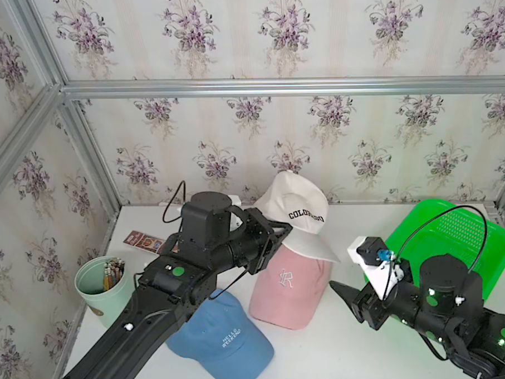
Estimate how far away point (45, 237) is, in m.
0.936
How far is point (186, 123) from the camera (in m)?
1.067
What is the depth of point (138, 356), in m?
0.472
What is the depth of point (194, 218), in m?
0.537
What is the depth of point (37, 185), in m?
0.905
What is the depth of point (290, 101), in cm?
103.0
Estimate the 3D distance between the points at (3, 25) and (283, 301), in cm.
80.5
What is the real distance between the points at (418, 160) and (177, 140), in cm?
67.6
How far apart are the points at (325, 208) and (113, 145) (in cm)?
64.9
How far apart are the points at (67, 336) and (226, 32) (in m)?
0.812
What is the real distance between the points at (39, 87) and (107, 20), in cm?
21.5
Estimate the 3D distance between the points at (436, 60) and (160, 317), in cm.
85.3
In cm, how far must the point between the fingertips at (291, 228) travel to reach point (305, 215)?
5.8
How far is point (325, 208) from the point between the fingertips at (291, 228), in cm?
12.4
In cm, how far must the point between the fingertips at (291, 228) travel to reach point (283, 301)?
30.4
